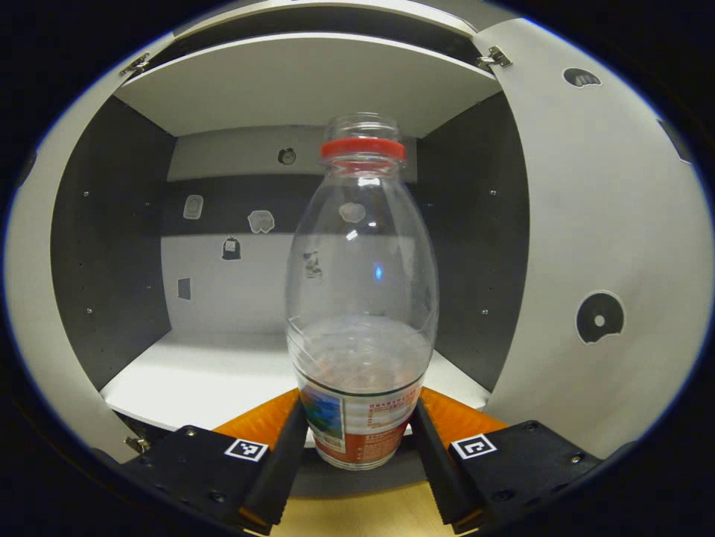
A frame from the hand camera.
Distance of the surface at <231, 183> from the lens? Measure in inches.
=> 14.0 inches.
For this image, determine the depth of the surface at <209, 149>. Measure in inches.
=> 13.3 inches.
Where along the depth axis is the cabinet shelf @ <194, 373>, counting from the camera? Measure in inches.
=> 9.4 inches.
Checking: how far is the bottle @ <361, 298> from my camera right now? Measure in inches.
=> 2.9 inches.
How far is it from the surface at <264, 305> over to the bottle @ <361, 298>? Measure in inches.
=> 14.6 inches.
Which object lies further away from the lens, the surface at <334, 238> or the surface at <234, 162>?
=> The surface at <234, 162>.
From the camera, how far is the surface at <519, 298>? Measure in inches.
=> 7.7 inches.
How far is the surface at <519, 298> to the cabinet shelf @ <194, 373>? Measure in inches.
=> 16.0 inches.
